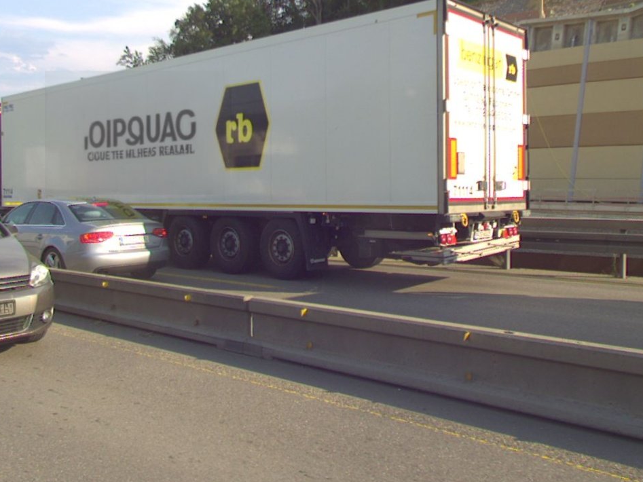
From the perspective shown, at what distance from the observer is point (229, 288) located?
10413 mm

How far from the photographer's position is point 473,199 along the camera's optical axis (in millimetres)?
9608

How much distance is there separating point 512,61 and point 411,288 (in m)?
3.91

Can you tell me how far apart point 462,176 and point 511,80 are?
6.92 ft

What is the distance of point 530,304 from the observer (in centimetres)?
873

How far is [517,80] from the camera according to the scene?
34.8 feet

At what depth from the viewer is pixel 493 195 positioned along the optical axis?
398 inches

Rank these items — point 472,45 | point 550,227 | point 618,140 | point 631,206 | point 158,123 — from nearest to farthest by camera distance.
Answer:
point 472,45 → point 550,227 → point 158,123 → point 631,206 → point 618,140

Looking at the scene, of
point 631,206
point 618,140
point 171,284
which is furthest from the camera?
point 618,140

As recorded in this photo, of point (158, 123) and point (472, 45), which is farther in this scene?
point (158, 123)

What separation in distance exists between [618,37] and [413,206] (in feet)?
154

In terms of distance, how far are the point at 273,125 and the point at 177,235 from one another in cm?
234

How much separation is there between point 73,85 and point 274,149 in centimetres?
662

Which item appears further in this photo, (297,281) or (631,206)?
(631,206)

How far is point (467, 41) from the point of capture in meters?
9.40

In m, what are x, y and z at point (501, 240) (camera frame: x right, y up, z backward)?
(2.75, 0.02, -10.51)

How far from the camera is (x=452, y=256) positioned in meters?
9.38

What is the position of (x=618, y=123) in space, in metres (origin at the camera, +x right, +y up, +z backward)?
(21.33, 8.23, -48.69)

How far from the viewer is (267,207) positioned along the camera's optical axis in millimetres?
11251

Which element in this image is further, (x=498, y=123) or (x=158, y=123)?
(x=158, y=123)

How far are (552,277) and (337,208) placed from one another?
3.84 meters

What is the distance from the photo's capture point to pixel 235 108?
11.5 m

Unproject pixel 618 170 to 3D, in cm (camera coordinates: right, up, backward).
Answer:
(2113, 495, -4848)
